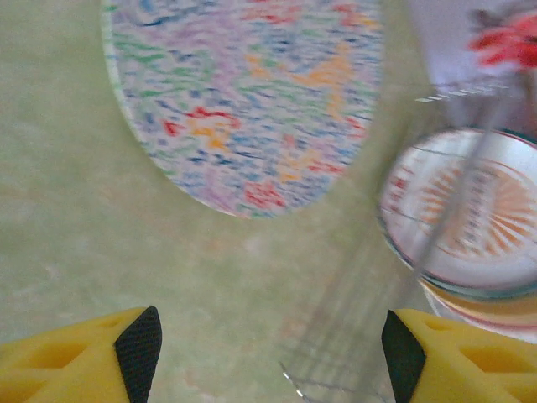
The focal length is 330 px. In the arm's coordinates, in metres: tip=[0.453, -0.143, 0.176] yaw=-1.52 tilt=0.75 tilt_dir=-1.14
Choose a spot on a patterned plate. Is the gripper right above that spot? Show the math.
Patterned plate: pixel (247, 96)
Going straight down, the gripper lands at: (114, 199)
Gap right in the picture ≈ 0.092 m
Gap up in the picture ≈ 0.066 m
Picture right, in the arm's axes = (cos(yaw), sin(yaw)) = (cos(-1.52), sin(-1.52)) = (0.051, -0.999)
Picture up, in the arm's axes = (-sin(yaw), cos(yaw)) = (0.999, 0.051)
Move = gap right * picture right + gap up * picture up = 0.092 * (0.051, -0.999) + 0.066 * (0.999, 0.051) = (0.071, -0.089) m
Goal = tip + move = (0.453, -0.143) + (0.071, -0.089) = (0.524, -0.232) m
Distance to move = sqrt(0.071^2 + (-0.089)^2) = 0.114 m
Lined up (within 0.02 m)? 0.114 >= 0.02, so no
